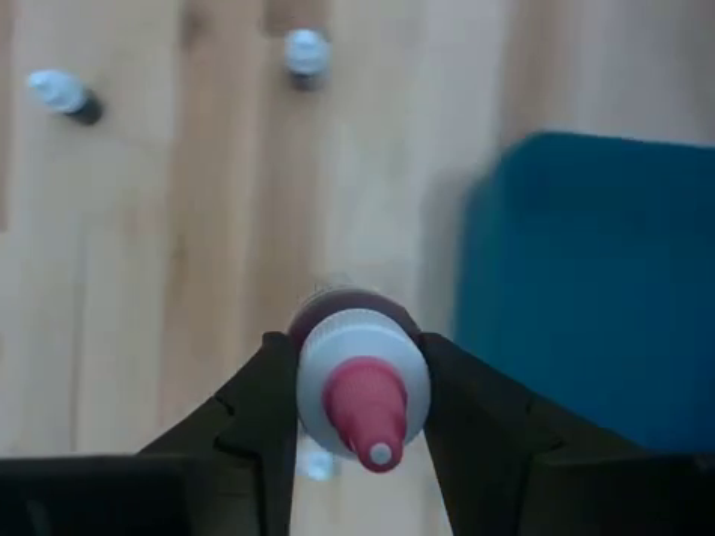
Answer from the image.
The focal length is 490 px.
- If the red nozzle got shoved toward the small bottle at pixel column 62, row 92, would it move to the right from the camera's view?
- no
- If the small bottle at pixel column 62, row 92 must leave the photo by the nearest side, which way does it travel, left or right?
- left
